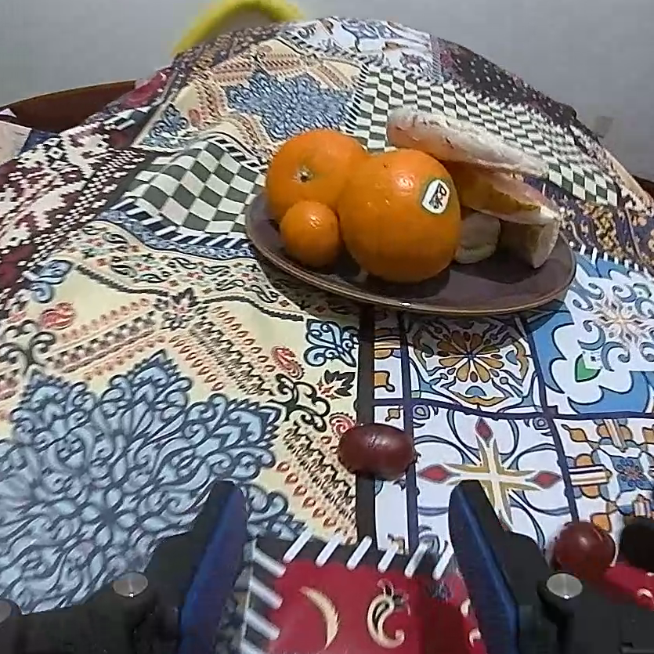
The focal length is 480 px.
Is the dark oval plate near (503, 283) positioned on the right or on the left of the small dark red fruit near (377, 450), as seen in the image?
Right.
Direction check: does moving the dark oval plate near (503, 283) to the patchwork cloth near (81, 348) mean going left or right in the image?
Left.
Vertical direction only, in the image: which way is the small dark red fruit near (377, 450) from the dark oval plate near (503, 283), up or down?
Down.
Where is the small dark red fruit near (377, 450) vertically in the frame compared to the patchwork cloth near (81, 348), up or down?
Down.
Hey, can you tell me whether the dark oval plate near (503, 283) is closer to the camera or farther from it than the small dark red fruit near (377, 450)?
Farther.
Is the small dark red fruit near (377, 450) thinner than 40 mm in width?
Yes.
